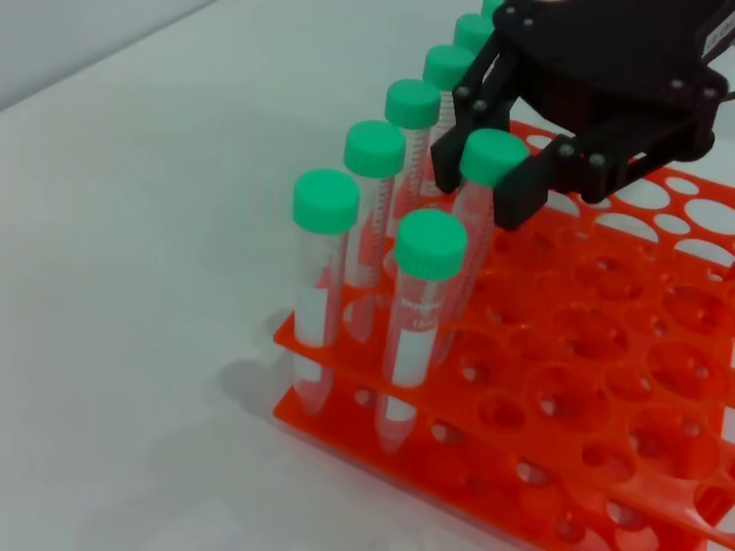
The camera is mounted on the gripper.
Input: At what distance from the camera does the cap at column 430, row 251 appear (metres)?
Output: 0.195 m
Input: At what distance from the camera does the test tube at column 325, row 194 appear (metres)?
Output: 0.209 m
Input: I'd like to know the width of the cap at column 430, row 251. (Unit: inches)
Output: 0.8 in
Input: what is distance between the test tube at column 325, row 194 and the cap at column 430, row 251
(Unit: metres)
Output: 0.037 m
